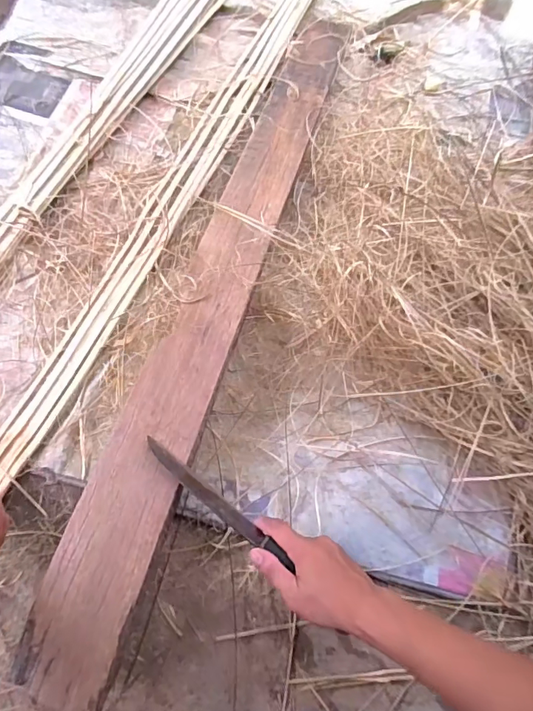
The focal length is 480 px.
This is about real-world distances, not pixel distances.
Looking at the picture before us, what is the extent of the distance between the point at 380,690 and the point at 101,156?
98.5 cm

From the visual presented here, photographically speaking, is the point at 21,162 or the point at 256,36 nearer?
the point at 21,162

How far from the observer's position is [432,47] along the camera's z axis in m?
1.105

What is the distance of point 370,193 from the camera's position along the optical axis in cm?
86.2

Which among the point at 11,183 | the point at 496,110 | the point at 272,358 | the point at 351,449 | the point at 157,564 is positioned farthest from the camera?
the point at 496,110

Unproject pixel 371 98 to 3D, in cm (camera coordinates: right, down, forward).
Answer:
(22.8, -56.3, 103.7)

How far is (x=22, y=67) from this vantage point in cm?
101.7

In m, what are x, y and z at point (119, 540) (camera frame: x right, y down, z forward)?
(-0.168, 0.210, 0.549)

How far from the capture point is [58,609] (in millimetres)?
510

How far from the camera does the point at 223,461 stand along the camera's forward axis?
2.248ft

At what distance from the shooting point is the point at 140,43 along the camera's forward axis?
1.009 meters

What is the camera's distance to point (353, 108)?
1.018 metres

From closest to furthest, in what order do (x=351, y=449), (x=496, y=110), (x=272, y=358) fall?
(x=351, y=449) → (x=272, y=358) → (x=496, y=110)

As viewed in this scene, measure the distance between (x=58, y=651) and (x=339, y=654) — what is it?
0.330 meters

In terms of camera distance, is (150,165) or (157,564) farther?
(150,165)

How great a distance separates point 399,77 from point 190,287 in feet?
2.486

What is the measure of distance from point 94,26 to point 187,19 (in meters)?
0.227

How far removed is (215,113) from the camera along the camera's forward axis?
984 millimetres

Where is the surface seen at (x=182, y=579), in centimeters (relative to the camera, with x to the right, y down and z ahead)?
(-10.9, 28.5, 62.4)

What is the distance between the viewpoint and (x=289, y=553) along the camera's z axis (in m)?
0.549

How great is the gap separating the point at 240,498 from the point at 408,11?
3.875 feet

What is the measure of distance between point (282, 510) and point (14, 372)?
0.463 meters

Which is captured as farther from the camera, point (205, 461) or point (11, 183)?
point (11, 183)
